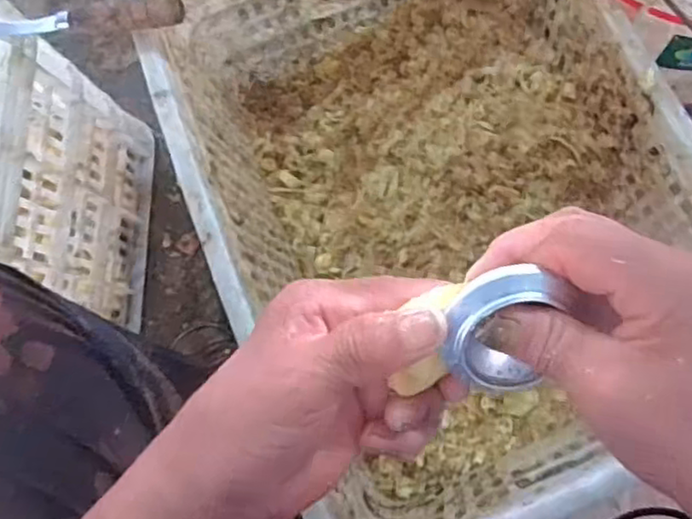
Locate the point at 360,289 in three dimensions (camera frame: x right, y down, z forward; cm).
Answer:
(0.7, 1.3, 30.2)

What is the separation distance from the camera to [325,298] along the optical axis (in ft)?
0.973

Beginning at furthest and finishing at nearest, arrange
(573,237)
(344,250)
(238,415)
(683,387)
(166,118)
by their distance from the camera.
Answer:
(344,250)
(166,118)
(238,415)
(573,237)
(683,387)

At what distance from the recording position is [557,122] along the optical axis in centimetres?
59.5

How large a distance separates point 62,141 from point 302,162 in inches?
9.40

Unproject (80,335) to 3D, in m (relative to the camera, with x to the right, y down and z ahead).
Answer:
(-0.145, 0.040, 0.386)

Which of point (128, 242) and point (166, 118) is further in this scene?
point (128, 242)

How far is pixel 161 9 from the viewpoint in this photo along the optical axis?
48.7 centimetres

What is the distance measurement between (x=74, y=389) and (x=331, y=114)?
448mm

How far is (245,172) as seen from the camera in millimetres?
653

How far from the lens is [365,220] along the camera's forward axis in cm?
67.8

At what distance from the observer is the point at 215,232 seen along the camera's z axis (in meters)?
0.479

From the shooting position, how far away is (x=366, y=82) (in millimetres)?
724

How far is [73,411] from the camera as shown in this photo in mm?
353

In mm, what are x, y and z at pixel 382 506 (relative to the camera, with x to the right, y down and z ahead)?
(34, 209, 586)

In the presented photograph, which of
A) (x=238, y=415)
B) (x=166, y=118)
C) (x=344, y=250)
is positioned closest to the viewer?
(x=238, y=415)

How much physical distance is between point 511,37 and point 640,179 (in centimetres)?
20.3

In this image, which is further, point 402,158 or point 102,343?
point 402,158

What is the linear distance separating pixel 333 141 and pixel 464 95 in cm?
16.2

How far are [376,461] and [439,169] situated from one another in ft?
0.934

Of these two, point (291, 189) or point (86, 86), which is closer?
point (86, 86)

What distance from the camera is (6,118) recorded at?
52.3cm

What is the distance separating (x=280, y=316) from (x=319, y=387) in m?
0.044
